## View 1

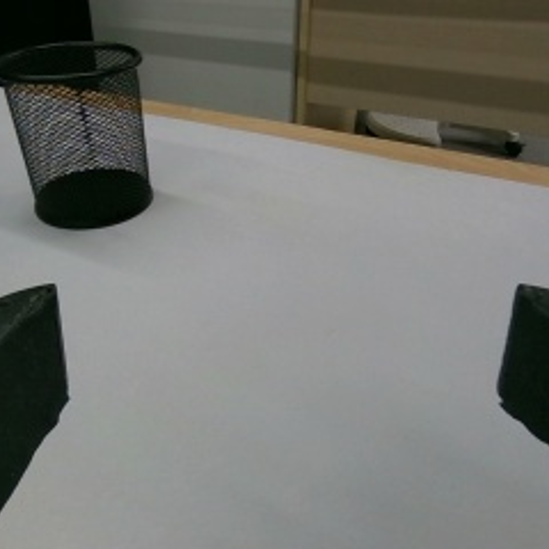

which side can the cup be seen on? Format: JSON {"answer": "left"}
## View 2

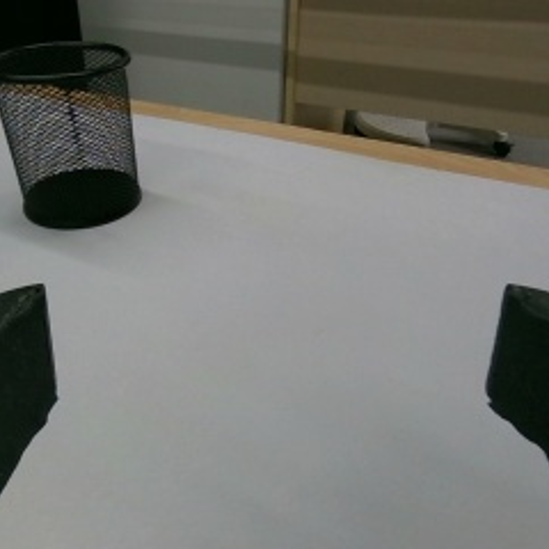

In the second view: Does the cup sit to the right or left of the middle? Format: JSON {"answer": "left"}
